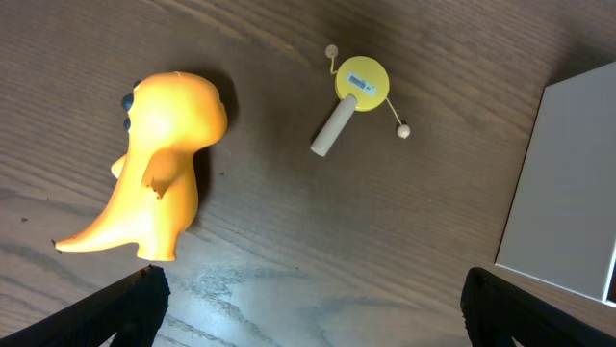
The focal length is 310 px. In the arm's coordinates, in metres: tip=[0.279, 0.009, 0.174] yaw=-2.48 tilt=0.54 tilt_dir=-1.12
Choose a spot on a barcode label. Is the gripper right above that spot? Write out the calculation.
Barcode label: at (353, 80)
Going straight down, the gripper lands at: (282, 226)
Gap right in the image ≈ 0.061 m
Gap up in the image ≈ 0.130 m
Image right, in the arm's axes = (cos(yaw), sin(yaw)) = (cos(-2.48), sin(-2.48)) = (-0.789, -0.614)
Image up, in the arm's axes = (-sin(yaw), cos(yaw)) = (0.614, -0.789)
Move = gap right × image right + gap up × image up = 0.061 × (-0.789, -0.614) + 0.130 × (0.614, -0.789) = (0.032, -0.140) m
Goal = tip + move = (0.279, 0.009) + (0.032, -0.140) = (0.311, -0.131) m
Length of the move = √(0.032² + (-0.140)²) = 0.144 m
Lined up (within 0.02 m)? 0.144 ≥ 0.02, so no
